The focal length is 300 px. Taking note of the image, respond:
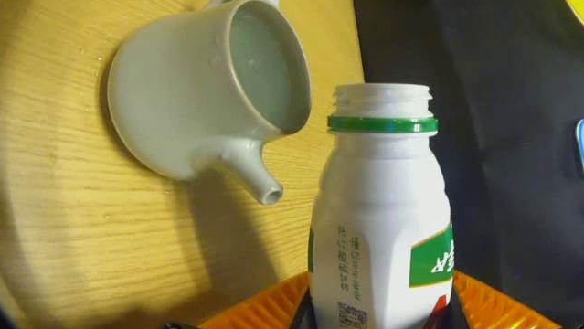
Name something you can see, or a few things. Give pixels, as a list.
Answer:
- open white teapot (202, 77)
- white water bottle (381, 241)

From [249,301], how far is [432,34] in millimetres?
520

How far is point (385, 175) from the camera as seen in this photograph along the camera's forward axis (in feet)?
0.263

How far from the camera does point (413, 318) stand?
0.083 metres

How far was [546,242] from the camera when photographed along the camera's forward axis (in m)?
0.306

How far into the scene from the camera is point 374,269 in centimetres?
7.9

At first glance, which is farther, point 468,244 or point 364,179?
point 468,244

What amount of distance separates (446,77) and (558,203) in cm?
30.3

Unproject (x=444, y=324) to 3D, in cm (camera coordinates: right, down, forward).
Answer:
(5.6, 7.7, 9.1)

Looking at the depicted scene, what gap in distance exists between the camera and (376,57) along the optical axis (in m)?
0.485

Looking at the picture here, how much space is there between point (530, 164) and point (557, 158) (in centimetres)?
4.8

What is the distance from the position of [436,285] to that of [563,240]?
16.69 inches

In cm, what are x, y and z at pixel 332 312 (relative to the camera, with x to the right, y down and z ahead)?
(1.1, 6.4, 9.7)

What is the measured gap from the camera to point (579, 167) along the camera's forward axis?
10.92 inches

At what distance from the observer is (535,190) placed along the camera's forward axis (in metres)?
0.322

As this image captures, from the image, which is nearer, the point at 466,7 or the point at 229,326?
the point at 229,326

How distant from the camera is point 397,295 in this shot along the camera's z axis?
8.0 centimetres

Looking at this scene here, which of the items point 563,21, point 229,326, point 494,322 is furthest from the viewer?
point 563,21
